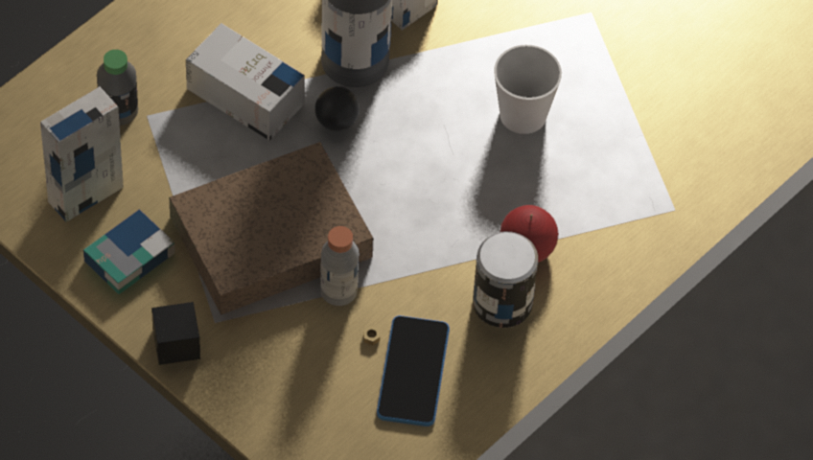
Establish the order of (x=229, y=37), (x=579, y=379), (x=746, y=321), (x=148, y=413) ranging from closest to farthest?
(x=579, y=379), (x=746, y=321), (x=229, y=37), (x=148, y=413)

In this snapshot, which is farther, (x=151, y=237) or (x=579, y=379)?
(x=151, y=237)

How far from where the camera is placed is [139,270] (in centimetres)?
405.9

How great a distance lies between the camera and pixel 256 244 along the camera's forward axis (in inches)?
159.64

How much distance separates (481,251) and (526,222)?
0.102 m

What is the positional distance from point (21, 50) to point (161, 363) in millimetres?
1359

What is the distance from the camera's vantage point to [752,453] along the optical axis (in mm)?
4298

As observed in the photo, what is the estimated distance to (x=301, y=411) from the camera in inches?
156.65

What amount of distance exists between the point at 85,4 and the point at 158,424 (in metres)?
0.789

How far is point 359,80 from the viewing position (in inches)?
166.77

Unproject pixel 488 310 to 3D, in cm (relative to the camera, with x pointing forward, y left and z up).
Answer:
(402.6, -10.0, -9.9)

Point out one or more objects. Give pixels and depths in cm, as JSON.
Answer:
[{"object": "cube", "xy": [175, 333], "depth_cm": 397.4}, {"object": "box", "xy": [82, 153], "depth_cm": 402.8}]

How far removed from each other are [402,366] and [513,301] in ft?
0.514

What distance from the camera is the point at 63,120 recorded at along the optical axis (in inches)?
157.12

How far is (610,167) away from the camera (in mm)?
4191

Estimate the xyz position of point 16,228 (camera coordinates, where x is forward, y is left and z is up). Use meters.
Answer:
(4.111, 0.485, 0.002)

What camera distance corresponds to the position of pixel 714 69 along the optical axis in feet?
14.050

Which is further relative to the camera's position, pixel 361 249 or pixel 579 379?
pixel 361 249
